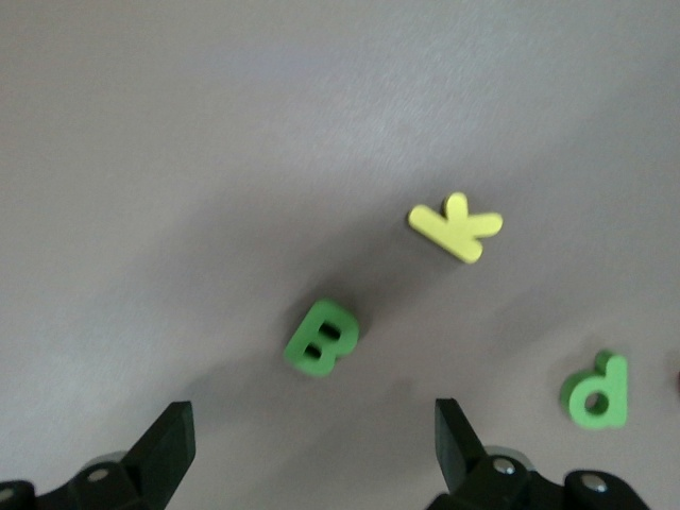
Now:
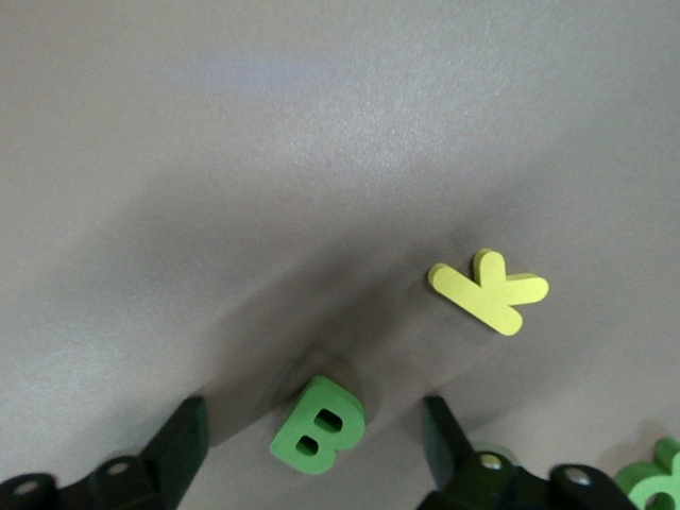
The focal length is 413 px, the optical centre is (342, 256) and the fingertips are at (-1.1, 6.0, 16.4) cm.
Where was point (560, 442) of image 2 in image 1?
[518, 357]
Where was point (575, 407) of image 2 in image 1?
[529, 324]
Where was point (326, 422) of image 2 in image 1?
[327, 332]
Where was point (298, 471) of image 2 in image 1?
[305, 375]
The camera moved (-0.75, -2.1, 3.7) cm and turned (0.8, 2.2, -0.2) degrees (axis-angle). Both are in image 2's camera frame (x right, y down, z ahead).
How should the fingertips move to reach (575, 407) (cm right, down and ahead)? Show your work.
Match in image 1: (529, 324)
Lens distortion: small
Corrected for the turn = (529, 324) rotated by (-0.8, -2.2, 0.2) degrees = (510, 329)
Parallax in y = 329 − 407 = -78 px
Pixels from centre = 329 − 256 = 73 px
Depth = (focal length × move down − pixels from centre × move ahead) / parallax = (413 × (-2.1) − 73 × 3.7) / (-78) = (-867.3 − 270.1) / (-78) = -1137.4 / (-78) = 14.6 cm
Right of the camera ≈ 8.4 cm
Down from the camera ≈ 5.4 cm
From the fingertips = (right, down, depth) − fingertips = (8.4, 5.4, 14.6) − (-1.1, 6.0, 16.4) = (9.5, -0.6, -1.8) cm
Between the fingers? no
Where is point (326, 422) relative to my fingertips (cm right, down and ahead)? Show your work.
Match in image 1: (327, 332)
Lens distortion: small
Corrected for the turn = (327, 332) rotated by (-0.8, -2.2, 0.2) degrees = (311, 338)
Parallax in y = 338 − 422 = -84 px
Pixels from centre = 338 − 256 = 82 px
Depth = (focal length × move down − pixels from centre × move ahead) / parallax = (413 × (-2.1) − 82 × 3.7) / (-84) = (-867.3 − 303.4) / (-84) = -1170.7 / (-84) = 13.9 cm
Right of the camera = (x − centre x) × depth / focal length = (326 − 342) × 13.9 / 413 = -0.5 cm
Down from the camera = (y − centre y) × depth / focal length = (422 − 256) × 13.9 / 413 = 5.6 cm
From the fingertips = (right, down, depth) − fingertips = (-0.5, 5.6, 13.9) − (-1.1, 6.0, 16.4) = (0.6, -0.4, -2.5) cm
Between the fingers? yes
